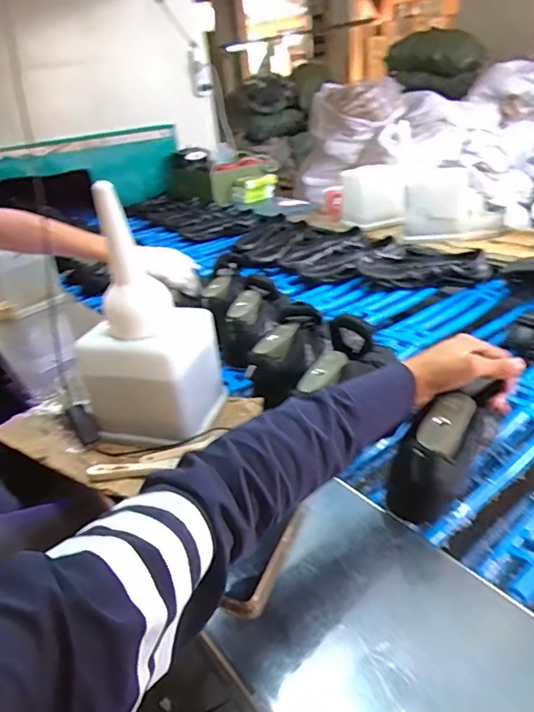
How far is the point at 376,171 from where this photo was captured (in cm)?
138.8

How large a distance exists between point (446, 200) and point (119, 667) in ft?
4.257

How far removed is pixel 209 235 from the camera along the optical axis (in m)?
1.654

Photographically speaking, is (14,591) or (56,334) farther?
(56,334)

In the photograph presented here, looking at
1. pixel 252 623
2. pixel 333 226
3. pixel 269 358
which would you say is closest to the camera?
pixel 252 623

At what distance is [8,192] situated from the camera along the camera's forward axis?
1.872 m

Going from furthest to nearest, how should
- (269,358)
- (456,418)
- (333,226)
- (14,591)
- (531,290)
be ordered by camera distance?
(333,226) > (531,290) > (269,358) > (456,418) > (14,591)

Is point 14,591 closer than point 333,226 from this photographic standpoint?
Yes

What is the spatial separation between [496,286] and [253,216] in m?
0.905

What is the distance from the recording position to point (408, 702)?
1475 mm

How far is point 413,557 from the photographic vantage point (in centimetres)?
53.7

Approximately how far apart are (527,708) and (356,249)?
1348mm

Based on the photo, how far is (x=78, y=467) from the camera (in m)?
0.668

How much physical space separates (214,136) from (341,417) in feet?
6.461

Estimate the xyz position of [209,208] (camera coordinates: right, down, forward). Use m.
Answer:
(-0.214, -0.555, 1.880)

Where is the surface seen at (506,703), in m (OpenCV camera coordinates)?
(0.675, 0.978, 1.408)

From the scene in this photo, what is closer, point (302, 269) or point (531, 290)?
point (531, 290)

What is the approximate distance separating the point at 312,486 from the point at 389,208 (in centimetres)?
110.4

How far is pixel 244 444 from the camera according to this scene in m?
0.426

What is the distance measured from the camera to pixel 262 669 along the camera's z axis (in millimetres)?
432

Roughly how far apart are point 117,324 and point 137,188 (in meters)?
1.540

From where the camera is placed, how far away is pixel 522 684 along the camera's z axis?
4.613 ft

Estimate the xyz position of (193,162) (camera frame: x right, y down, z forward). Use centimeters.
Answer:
(-30.3, -80.1, 206.8)
